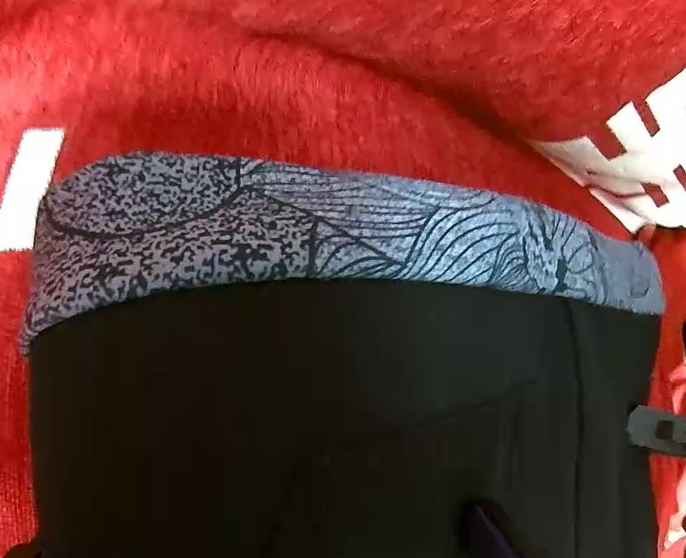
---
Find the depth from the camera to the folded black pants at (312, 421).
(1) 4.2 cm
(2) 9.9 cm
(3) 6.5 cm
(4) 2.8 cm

(2)

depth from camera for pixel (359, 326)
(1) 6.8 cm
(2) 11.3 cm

(2)

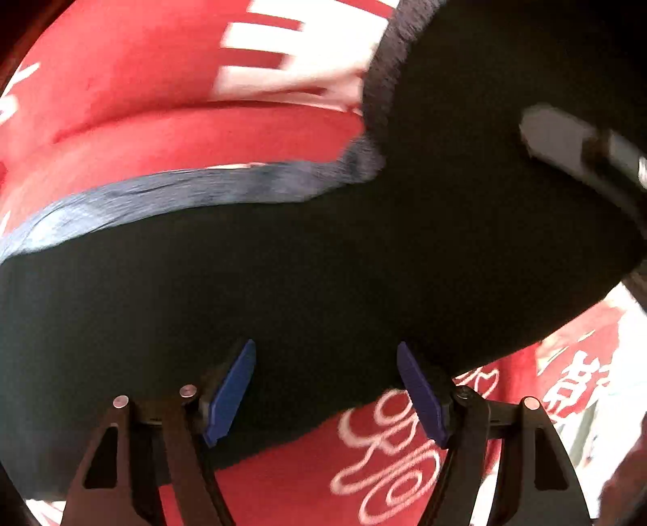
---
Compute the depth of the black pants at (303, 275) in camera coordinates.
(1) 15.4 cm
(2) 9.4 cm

(1)

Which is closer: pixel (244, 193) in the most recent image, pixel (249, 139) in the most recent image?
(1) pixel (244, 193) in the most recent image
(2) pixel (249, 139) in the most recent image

(1)

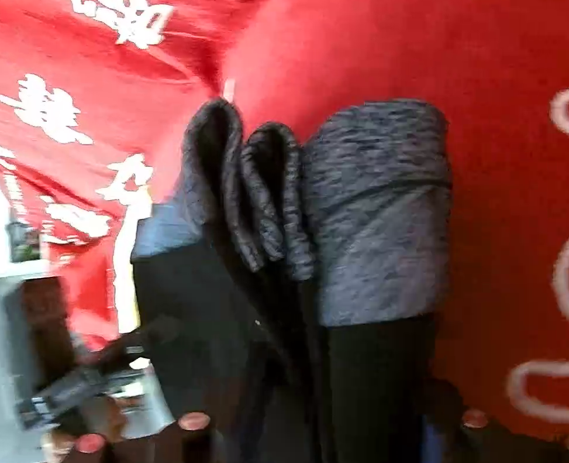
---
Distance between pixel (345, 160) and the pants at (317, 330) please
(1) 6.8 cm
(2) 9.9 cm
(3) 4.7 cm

(3)

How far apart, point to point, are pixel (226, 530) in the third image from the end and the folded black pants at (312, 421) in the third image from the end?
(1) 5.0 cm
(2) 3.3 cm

(2)

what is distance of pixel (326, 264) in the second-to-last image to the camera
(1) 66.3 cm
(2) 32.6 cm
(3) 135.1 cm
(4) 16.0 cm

(4)

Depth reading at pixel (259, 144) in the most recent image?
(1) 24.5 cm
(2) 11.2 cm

(2)

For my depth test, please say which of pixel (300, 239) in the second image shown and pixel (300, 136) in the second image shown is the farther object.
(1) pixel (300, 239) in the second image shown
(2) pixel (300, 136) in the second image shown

(2)

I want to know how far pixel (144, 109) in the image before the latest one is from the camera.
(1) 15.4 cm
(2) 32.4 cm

(1)

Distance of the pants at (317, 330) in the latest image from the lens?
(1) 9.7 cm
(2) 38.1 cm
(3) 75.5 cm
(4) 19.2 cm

(1)

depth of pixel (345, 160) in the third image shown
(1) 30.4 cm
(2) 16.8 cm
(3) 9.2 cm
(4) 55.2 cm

(3)

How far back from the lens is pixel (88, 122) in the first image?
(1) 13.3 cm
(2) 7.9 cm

(1)

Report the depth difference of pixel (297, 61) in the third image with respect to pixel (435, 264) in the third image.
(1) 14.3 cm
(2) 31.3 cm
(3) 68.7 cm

(1)

